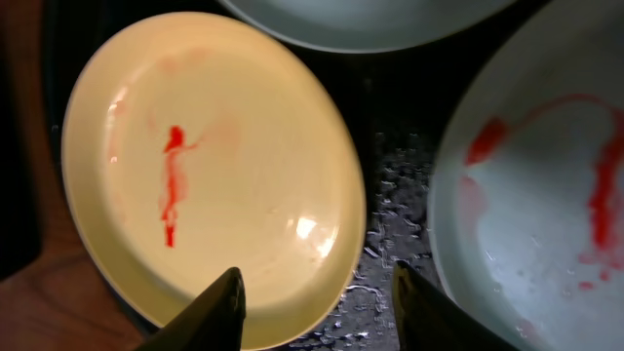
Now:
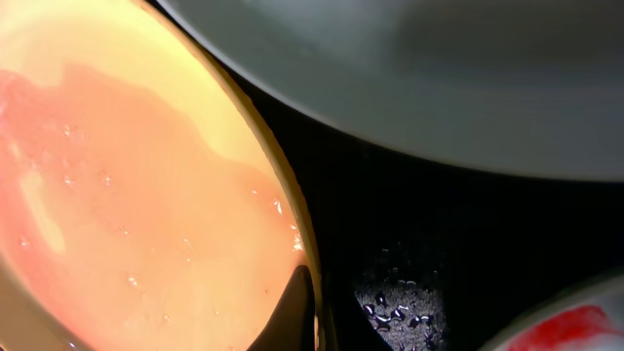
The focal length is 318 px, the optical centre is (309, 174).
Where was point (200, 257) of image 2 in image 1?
[252, 158]
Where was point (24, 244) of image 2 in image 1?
[117, 168]
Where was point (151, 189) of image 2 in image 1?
[223, 115]
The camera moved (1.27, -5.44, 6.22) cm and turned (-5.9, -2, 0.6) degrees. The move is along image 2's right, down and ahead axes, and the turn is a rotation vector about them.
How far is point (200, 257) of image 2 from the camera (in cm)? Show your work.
Match in image 1: (252, 158)
Lens distortion: small
Without the rotation = (252, 158) rotated by (5.9, 2, -0.6) degrees = (263, 126)
Disparity in y = 126 - 257 = -131 px
Pixels from centre = 126 - 174 = -48 px
Depth = (focal length · move down - pixels from centre · move ahead) / disparity = (318 · (-5.44) - (-48) · 6.22) / (-131) = (-1729.92 - (-298.56)) / (-131) = -1431.36 / (-131) = 10.9 cm
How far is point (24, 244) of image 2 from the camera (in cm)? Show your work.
Match in image 1: (117, 168)
Lens distortion: small
Without the rotation = (117, 168) rotated by (5.9, 2, -0.6) degrees = (130, 137)
Disparity in y = 137 - 244 = -107 px
Pixels from centre = 137 - 174 = -37 px
Depth = (focal length · move down - pixels from centre · move ahead) / disparity = (318 · (-5.44) - (-37) · 6.22) / (-107) = (-1729.92 - (-230.14)) / (-107) = -1499.78 / (-107) = 14.0 cm
